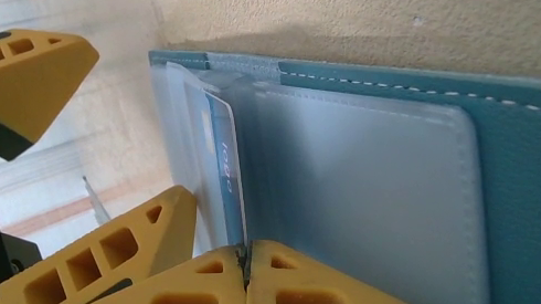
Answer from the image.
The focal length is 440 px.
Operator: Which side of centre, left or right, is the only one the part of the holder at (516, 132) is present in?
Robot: Right
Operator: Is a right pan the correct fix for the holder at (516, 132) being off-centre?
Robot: Yes
